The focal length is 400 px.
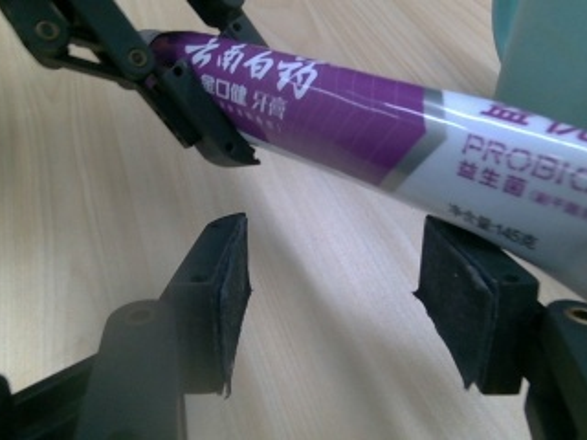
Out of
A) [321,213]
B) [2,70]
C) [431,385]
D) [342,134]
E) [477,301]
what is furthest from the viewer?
[2,70]

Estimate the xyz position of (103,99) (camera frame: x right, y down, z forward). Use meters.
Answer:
(-0.130, -0.082, 0.274)

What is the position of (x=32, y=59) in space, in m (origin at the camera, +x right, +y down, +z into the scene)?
(-0.201, -0.124, 0.308)

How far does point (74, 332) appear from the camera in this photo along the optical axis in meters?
0.192

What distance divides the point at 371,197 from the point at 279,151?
0.313 feet

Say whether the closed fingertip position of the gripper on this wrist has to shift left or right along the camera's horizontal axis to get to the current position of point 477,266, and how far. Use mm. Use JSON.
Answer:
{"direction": "right", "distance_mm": 25}

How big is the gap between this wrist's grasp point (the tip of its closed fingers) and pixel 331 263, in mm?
82

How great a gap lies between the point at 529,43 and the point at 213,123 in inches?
5.04

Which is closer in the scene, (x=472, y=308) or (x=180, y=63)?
(x=472, y=308)

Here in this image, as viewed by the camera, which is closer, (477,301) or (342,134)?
(477,301)

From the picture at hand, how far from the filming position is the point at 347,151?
0.106 m

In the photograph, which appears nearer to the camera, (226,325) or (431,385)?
(226,325)

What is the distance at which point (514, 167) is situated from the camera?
71 millimetres

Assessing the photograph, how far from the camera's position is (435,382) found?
0.161 meters

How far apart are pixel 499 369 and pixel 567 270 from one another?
2.3cm

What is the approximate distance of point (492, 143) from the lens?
7.3 centimetres

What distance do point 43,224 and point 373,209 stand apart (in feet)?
0.607

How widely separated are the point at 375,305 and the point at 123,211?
0.479ft

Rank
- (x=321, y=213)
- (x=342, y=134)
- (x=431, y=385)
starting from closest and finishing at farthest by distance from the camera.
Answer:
(x=342, y=134)
(x=431, y=385)
(x=321, y=213)

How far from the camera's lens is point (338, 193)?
212 mm

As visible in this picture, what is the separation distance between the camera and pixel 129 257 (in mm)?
209

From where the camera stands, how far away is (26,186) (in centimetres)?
24.5

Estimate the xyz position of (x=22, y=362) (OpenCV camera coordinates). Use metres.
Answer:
(-0.126, 0.067, 0.187)

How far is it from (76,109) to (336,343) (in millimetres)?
234

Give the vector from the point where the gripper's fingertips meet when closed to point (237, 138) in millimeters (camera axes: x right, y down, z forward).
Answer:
(-29, -33, 18)

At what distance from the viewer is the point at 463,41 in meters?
0.256

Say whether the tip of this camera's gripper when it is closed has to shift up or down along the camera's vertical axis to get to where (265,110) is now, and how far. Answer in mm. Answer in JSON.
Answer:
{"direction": "up", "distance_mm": 38}
